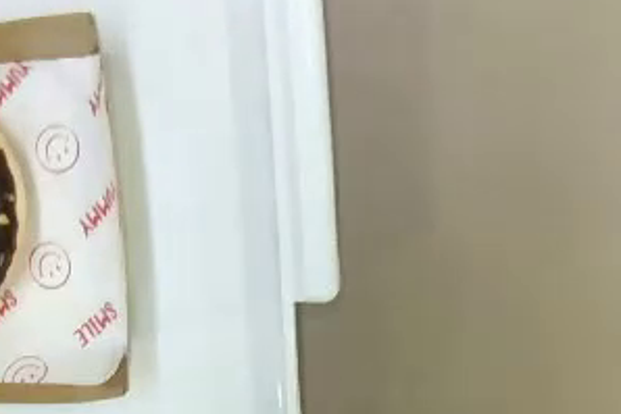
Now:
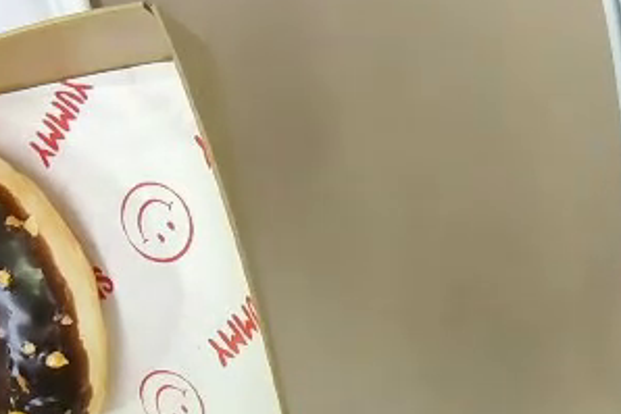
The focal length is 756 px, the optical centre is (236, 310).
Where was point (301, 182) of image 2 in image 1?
[541, 269]
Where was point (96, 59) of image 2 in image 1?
moved
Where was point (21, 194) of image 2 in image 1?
moved
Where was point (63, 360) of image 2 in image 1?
moved
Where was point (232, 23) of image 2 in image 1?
[498, 17]
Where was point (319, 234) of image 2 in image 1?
[545, 351]
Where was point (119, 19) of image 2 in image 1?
moved
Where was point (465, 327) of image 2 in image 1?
out of view
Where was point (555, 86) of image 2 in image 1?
out of view
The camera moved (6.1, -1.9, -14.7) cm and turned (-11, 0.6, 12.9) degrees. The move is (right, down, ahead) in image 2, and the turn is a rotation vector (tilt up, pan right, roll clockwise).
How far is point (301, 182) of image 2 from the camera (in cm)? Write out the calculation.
In image 1: (541, 269)
Lens distortion: too large to triangulate
Depth by eye ≈ 39.4 cm
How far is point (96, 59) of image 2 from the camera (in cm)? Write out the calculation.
In image 1: it moved, so can't triangulate
Depth by eye ≈ 13.7 cm
